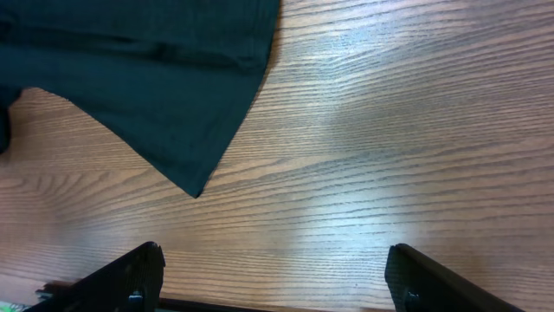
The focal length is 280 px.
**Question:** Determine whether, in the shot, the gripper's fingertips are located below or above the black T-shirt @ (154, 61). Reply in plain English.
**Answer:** In the shot, the gripper's fingertips are below the black T-shirt @ (154, 61).

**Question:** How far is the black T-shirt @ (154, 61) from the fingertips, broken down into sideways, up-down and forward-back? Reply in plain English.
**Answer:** The fingertips will meet the black T-shirt after a gripper-frame move of 0.135m left, 0.036m up and 0.251m forward.

